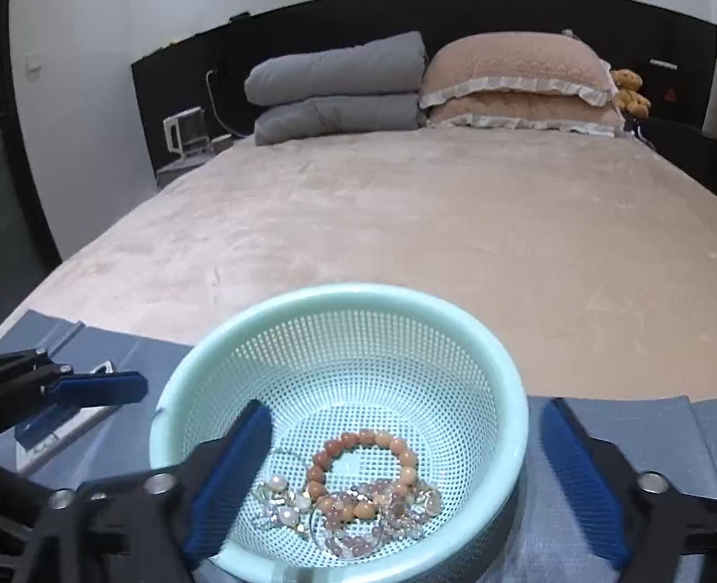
Query: How far does the beige bedspread at (x=433, y=235) lie from the point of view of this shot (inches)? Round it. Use a full sentence.
Result: The camera sees the beige bedspread at (x=433, y=235) at a depth of 19 in.
Query: Please tell me the depth of the spot at (x=496, y=30) as seen from the camera. Report lengths in inches. Round it. Use a full sentence.
Result: The distance between the camera and the spot at (x=496, y=30) comes out to 47 in.
Query: Compute the depth of the spot at (x=702, y=87) in camera coordinates. Report lengths in inches. Round it. Use a full sentence.
Result: In this image, the depth of the spot at (x=702, y=87) is roughly 39 in.
Query: I'd like to know how much farther the spot at (x=112, y=55) is than the spot at (x=496, y=319) from where the camera is. Report lengths in inches. Round it. Use a full sentence.
Result: The depth of the spot at (x=112, y=55) minus the depth of the spot at (x=496, y=319) comes out to 46 in.
Query: I need to know: is the spot at (x=646, y=154) over 70 in from the camera? True or false?
Result: false
